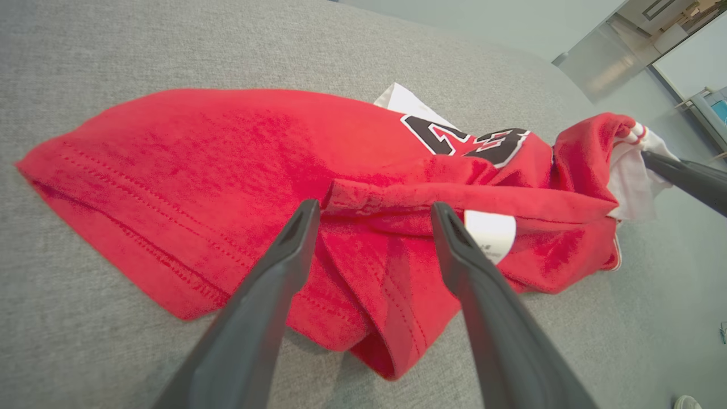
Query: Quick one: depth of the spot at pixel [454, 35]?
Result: 0.357 meters
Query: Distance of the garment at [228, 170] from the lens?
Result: 0.123 meters
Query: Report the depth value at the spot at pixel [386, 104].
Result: 0.188 meters
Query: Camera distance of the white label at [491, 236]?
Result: 0.120 meters
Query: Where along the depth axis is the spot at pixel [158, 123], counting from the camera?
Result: 0.115 meters
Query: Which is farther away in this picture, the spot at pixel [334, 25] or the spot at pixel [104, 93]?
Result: The spot at pixel [334, 25]
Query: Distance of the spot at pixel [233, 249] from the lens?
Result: 0.113 meters
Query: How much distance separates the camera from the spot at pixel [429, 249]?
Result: 0.133 meters
